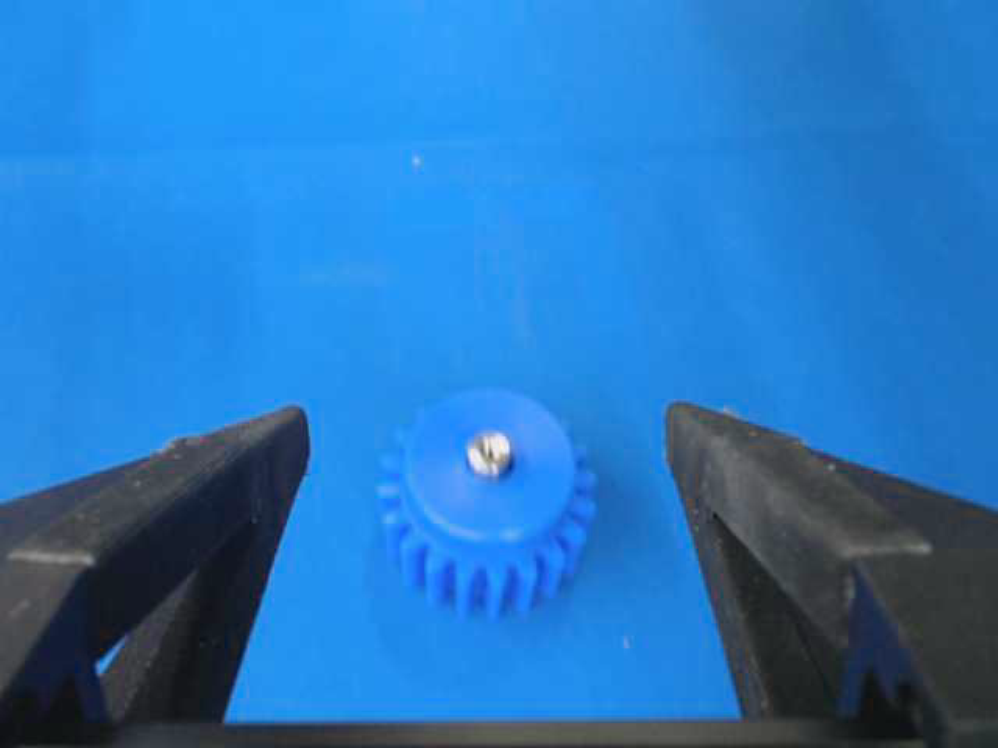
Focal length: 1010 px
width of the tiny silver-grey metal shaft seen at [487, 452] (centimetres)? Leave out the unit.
1.3
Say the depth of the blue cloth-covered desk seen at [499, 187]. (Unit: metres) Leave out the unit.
0.391
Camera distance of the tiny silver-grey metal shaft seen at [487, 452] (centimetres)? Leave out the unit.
28.2
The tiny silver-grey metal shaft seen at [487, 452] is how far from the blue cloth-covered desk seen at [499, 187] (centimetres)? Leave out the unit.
14.4
